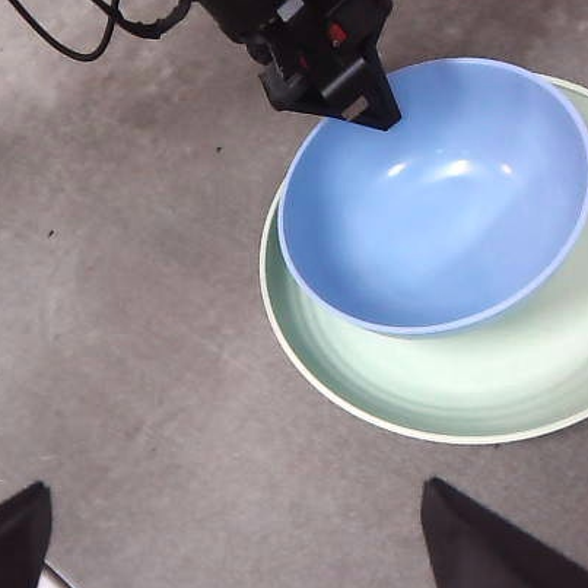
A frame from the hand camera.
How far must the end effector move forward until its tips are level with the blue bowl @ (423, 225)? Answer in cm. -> Roughly 24.3 cm ahead of the tips.
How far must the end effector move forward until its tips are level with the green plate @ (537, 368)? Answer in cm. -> Roughly 17.9 cm ahead of the tips.
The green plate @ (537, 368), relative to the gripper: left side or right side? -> It's right for the green plate @ (537, 368).
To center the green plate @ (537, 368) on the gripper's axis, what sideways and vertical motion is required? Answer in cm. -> The gripper should go 14.0 cm right and 5.0 cm down.
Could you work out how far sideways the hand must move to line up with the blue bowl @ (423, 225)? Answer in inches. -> Estimate: 3.9 in right.
